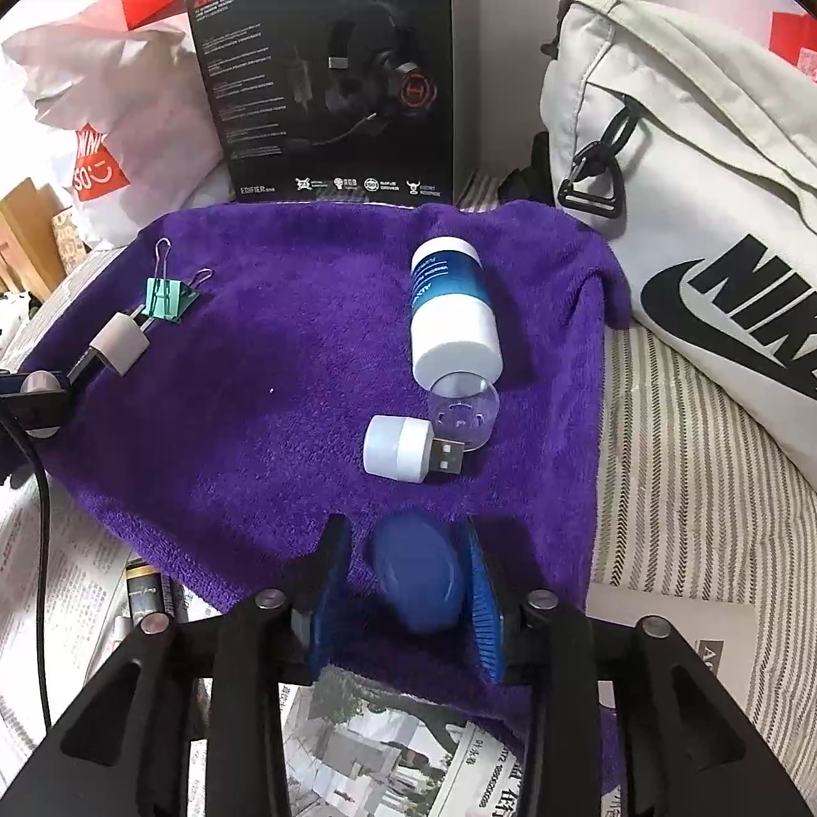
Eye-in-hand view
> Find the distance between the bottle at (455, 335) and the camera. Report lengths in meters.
The bottle at (455, 335) sits about 0.139 meters away.
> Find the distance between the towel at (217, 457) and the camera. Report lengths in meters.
The towel at (217, 457) sits about 0.158 meters away.
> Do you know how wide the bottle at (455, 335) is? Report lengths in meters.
0.033 meters
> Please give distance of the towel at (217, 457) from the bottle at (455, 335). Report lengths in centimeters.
Roughly 11.4 centimeters in a straight line.
